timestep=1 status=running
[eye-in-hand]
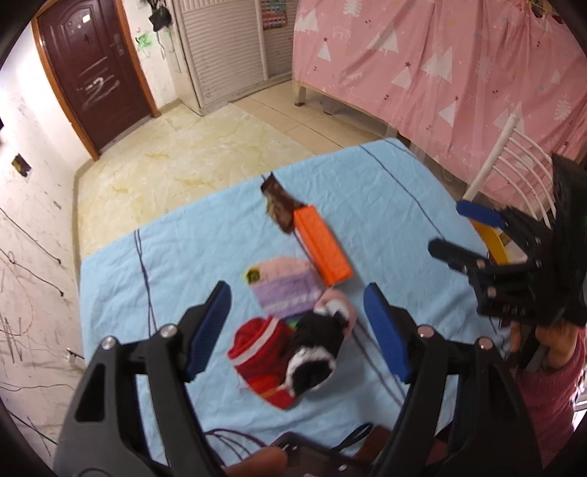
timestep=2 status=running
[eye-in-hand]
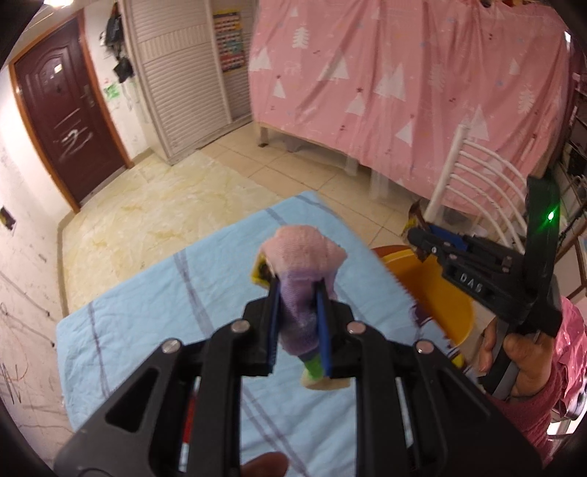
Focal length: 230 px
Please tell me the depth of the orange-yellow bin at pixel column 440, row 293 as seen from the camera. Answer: 17.3 in
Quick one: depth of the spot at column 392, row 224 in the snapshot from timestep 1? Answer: 10.5 in
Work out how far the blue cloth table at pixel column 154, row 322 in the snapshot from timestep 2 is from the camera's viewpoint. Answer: 9.7 in
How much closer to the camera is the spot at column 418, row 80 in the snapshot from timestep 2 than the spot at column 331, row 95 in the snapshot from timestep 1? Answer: 22.9 in
